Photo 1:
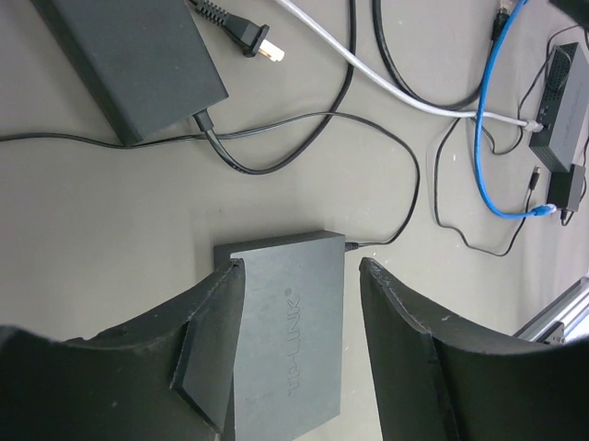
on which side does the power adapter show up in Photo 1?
left
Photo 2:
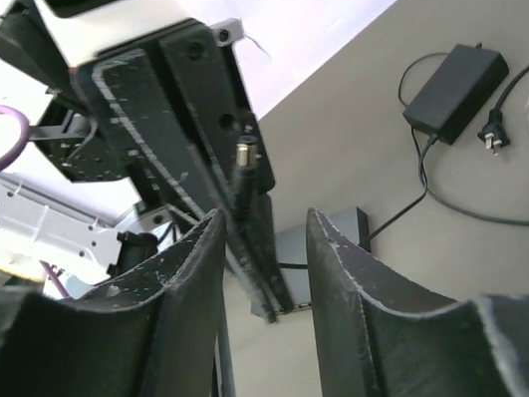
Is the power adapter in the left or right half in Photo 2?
right
